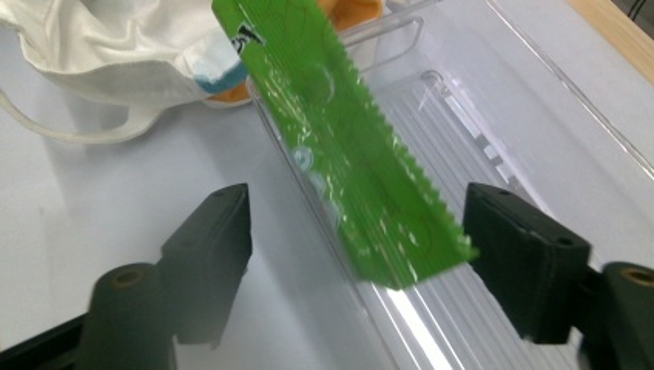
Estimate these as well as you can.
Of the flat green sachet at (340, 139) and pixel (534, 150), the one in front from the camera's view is the flat green sachet at (340, 139).
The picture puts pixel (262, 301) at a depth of 21cm.
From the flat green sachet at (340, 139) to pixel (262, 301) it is 13cm.
